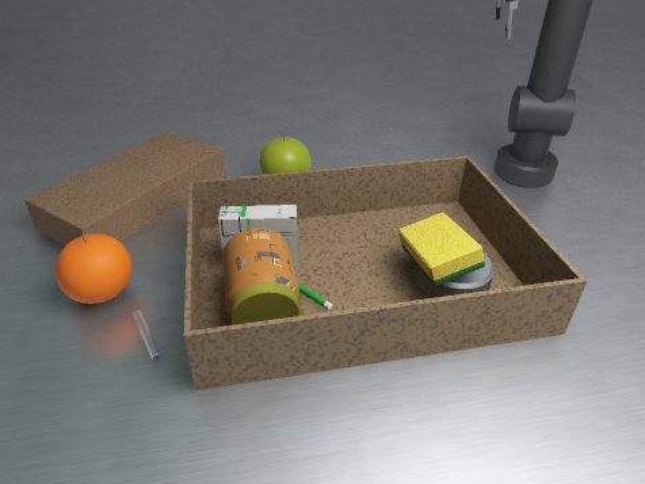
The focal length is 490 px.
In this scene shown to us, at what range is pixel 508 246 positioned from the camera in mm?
604

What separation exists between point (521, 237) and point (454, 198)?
159 mm

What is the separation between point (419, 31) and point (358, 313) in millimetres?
1273

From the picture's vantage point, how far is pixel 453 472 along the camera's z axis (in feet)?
1.349

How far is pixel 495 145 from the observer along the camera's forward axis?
2.872 feet

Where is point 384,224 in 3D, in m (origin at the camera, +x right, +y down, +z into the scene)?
(0.084, -0.024, 0.677)

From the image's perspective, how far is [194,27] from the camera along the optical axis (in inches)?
59.05

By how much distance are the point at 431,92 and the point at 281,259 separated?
0.722 metres

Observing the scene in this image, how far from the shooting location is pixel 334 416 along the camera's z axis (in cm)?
44.8

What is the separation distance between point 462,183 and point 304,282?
282 mm

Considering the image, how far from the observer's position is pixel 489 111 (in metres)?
0.995

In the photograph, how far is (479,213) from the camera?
666 mm

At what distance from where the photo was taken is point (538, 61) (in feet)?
2.228

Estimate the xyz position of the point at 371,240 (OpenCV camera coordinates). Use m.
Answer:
(0.065, -0.002, 0.647)

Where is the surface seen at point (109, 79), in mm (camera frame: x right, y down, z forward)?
(-500, -381, 1128)

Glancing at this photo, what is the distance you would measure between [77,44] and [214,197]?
1.033 meters

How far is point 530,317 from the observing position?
50.1 cm

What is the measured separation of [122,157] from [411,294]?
0.466 meters
